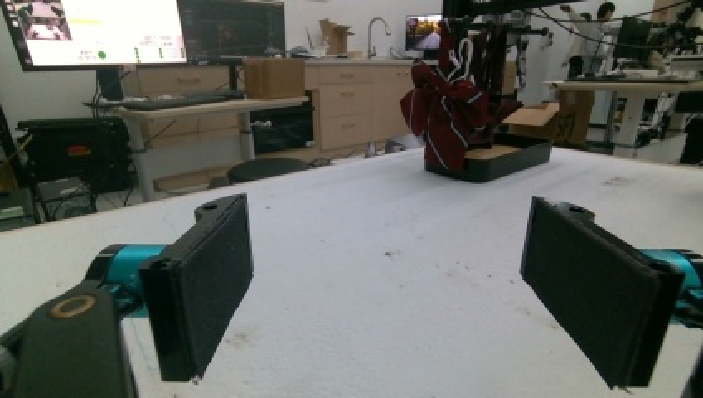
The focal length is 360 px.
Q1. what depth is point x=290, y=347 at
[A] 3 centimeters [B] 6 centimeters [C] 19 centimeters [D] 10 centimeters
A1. C

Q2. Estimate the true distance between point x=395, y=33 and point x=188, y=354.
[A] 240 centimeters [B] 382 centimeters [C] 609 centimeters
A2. B

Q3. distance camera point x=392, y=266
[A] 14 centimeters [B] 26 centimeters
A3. B

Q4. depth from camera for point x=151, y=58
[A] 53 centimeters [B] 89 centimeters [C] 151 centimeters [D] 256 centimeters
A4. C

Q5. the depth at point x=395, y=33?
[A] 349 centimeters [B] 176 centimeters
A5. A

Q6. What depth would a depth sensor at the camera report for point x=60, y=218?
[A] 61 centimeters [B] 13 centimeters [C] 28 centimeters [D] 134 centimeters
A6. D

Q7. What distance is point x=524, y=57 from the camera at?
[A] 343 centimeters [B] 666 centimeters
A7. A

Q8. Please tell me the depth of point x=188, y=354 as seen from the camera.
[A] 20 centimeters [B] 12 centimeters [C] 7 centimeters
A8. C

